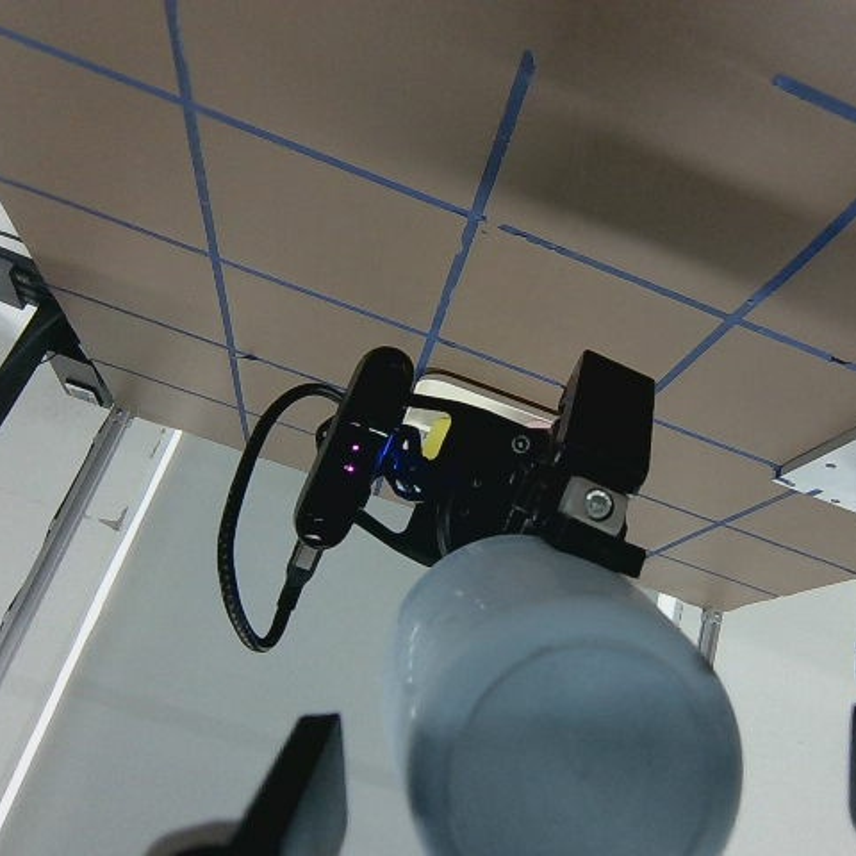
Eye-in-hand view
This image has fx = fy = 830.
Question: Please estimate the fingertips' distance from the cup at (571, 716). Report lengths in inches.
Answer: 0.2 in

